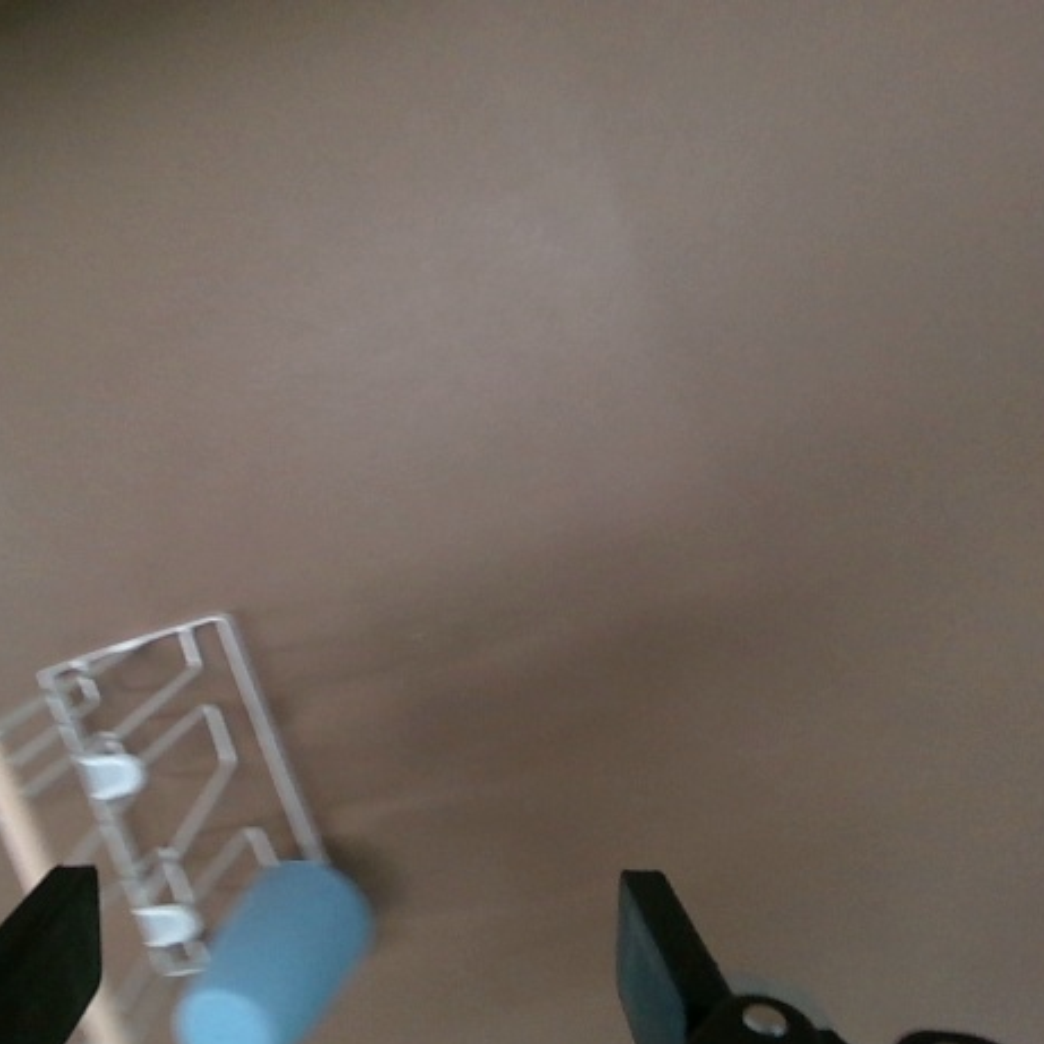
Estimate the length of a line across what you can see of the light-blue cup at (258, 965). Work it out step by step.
Physical size ≈ 7.3 cm
Edges: (216, 936), (327, 1011)
Apparent size = sqrt((327 - 216)^2 + (1011 - 936)^2) = 134 px
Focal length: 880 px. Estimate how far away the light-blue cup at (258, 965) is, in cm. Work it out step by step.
Depth = focal length * physical size / apparent size = 880 * 7.3 / 134 = 47.9 cm
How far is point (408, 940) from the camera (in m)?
0.60
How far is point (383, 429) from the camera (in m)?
0.54
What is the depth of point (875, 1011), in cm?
57.2
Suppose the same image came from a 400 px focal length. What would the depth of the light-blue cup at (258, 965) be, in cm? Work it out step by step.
Depth = focal length * physical size / apparent size = 400 * 7.3 / 134 = 21.8 cm
